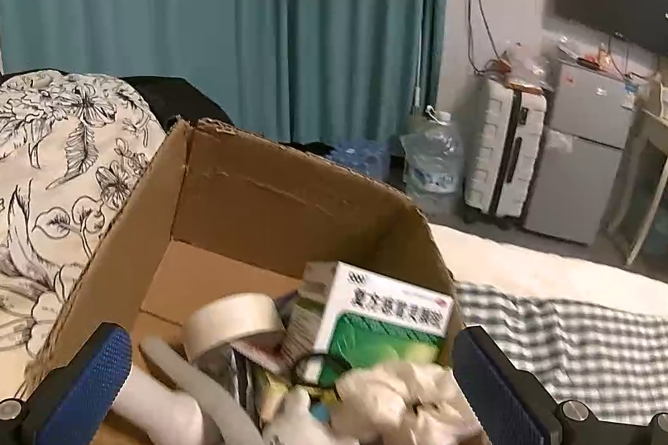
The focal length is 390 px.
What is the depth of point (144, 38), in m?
1.178
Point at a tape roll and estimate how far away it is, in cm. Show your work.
Pixel: (233, 321)
Edge pixels: (181, 336), (276, 310)
Span in pixels = √((276 - 181)² + (336 - 310)²) = 98 px
True span ≈ 7.0 cm
Depth = focal length · true span / span in pixels = 390 · 7.0 / 98 = 27.9 cm
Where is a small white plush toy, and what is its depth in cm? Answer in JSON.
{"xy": [306, 442], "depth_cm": 18.0}
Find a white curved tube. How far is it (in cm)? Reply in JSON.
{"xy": [205, 394], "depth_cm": 22.4}
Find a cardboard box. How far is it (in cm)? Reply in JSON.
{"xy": [281, 188], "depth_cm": 34.2}
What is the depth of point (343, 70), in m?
1.977
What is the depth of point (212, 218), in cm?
36.6
